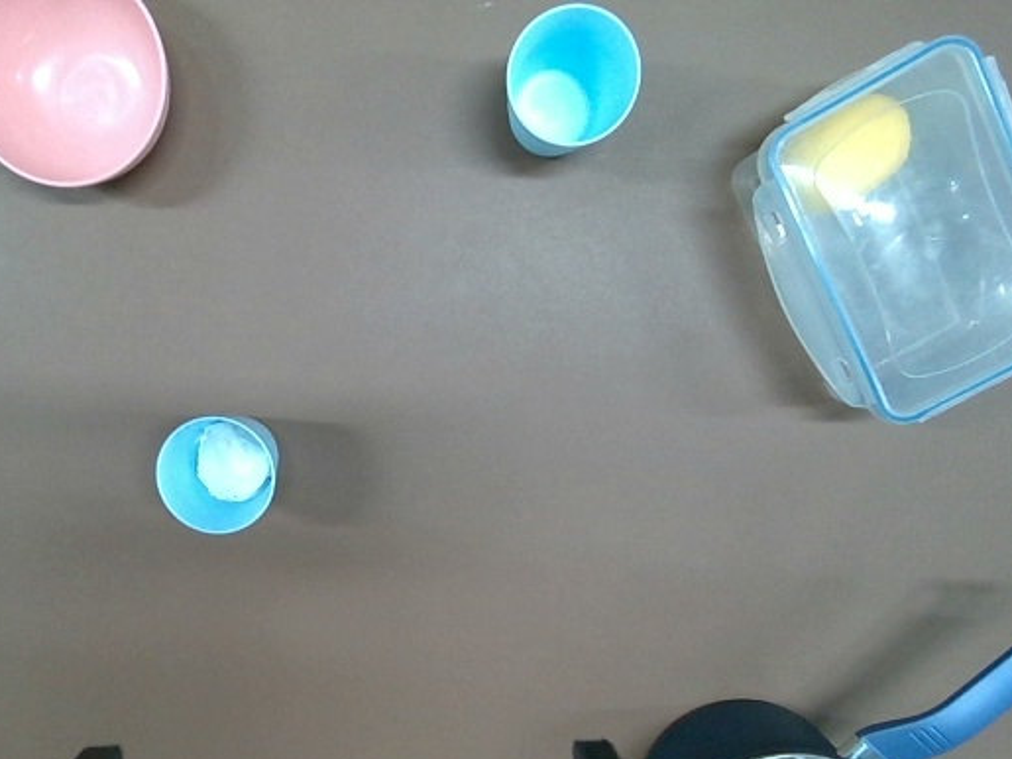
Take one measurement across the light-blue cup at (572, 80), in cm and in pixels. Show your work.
True size ~ 8.7 cm
Opposite edges: (507, 80), (639, 80)
Size in pixels = 639 - 507 = 132 px
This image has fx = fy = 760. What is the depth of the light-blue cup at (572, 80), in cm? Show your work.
Distance from the camera = focal length * true size / size in pixels = 760 * 8.7 / 132 = 50.1 cm
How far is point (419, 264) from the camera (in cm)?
54.7
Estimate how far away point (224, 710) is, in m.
0.623
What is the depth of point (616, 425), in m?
0.566
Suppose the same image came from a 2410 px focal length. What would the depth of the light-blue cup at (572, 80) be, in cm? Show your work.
Distance from the camera = focal length * true size / size in pixels = 2410 * 8.7 / 132 = 158.8 cm
